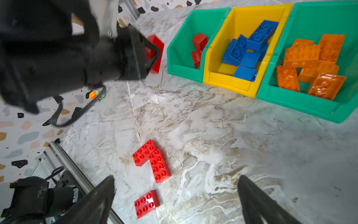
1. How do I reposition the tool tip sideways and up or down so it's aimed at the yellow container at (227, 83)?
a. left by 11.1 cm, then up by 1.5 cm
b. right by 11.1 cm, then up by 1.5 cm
b. right by 11.1 cm, then up by 1.5 cm
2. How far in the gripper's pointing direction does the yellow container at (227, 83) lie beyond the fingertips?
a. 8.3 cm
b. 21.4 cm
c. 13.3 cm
b. 21.4 cm
